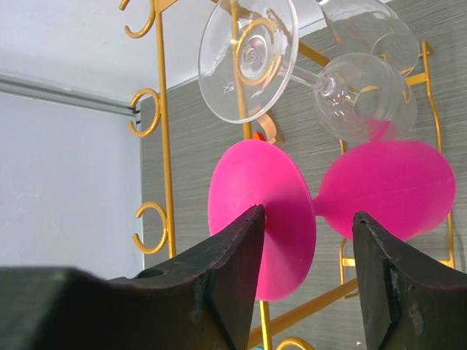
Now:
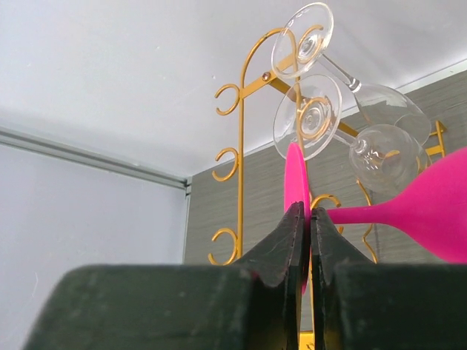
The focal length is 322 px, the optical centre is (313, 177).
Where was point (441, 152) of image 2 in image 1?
[426, 81]
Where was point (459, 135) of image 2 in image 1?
[448, 58]
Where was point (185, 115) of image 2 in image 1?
[113, 28]
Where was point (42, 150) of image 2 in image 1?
out of view
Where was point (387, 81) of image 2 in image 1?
out of view
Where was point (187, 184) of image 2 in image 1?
[136, 110]
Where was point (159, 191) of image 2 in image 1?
[104, 119]
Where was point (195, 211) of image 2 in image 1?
[148, 142]
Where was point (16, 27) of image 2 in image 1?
out of view
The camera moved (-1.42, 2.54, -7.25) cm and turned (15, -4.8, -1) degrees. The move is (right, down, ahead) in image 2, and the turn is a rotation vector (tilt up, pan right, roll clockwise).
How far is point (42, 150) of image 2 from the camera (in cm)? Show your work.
In image 1: out of view, so can't triangulate
Estimated depth: about 74.2 cm
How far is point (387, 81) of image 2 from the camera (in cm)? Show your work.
In image 1: out of view, so can't triangulate
Estimated depth: about 59.8 cm
